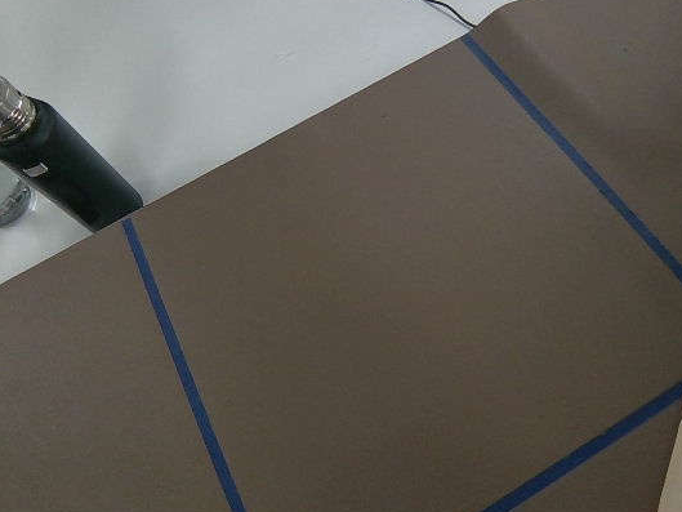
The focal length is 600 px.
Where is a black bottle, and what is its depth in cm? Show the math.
Pixel: (23, 129)
Edges: (27, 181), (71, 126)
Size in the image = sqrt((71 - 27)**2 + (181 - 126)**2) = 70 px
Actual size ~ 6.6 cm
Depth = focal length * actual size / size in the image = 600 * 6.6 / 70 = 56.6 cm
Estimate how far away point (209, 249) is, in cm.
56.8
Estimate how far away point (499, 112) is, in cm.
59.4
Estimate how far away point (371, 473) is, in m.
0.46
